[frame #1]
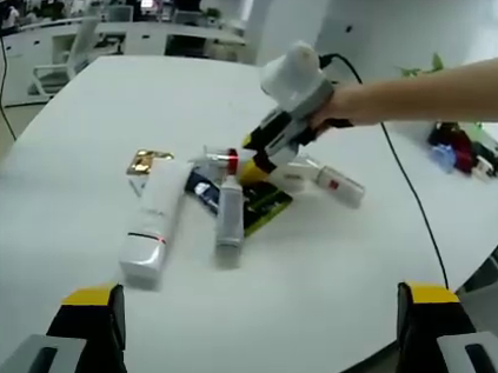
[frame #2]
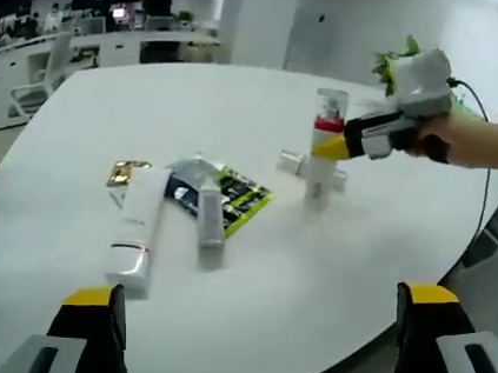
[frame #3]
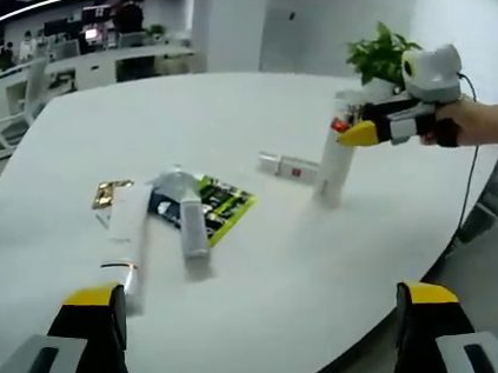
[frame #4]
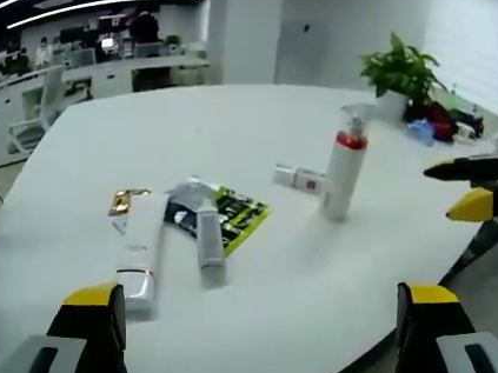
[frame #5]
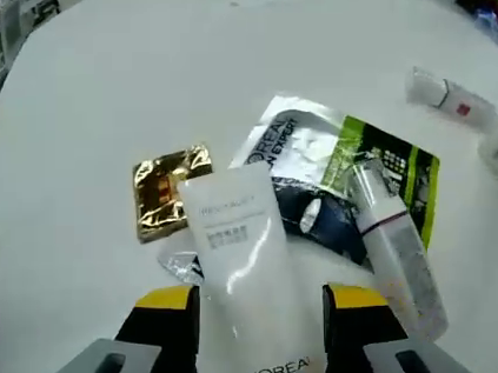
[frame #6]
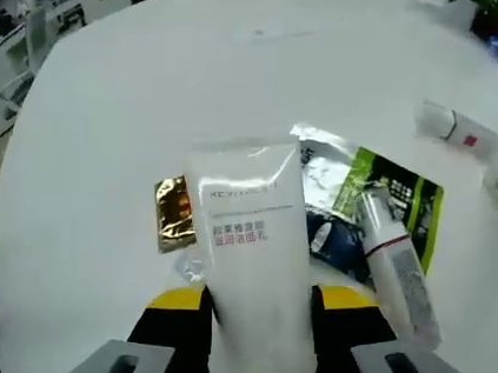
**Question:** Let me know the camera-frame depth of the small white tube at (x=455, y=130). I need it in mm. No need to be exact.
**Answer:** 199

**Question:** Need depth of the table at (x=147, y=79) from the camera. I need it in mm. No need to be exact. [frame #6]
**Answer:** 305

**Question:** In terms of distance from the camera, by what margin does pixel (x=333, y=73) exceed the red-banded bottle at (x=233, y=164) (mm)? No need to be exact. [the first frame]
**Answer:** 2680

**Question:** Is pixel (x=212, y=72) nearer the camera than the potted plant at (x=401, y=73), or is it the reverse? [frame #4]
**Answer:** potted plant at (x=401, y=73)

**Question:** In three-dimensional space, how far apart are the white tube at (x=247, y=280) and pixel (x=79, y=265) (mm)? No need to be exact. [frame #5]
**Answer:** 132

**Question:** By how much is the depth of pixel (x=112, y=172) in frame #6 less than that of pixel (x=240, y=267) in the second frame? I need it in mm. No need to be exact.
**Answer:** 41

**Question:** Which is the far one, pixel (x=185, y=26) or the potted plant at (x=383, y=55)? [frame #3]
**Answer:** pixel (x=185, y=26)

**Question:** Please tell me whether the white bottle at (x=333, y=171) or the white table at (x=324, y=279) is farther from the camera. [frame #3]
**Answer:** white bottle

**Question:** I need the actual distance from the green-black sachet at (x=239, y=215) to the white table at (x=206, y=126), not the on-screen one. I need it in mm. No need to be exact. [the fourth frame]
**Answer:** 376

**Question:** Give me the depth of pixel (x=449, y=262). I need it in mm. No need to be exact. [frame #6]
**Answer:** 151

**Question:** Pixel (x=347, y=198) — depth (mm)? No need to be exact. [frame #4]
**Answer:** 339

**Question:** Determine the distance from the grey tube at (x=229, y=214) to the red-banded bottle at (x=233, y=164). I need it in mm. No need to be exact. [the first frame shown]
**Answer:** 97

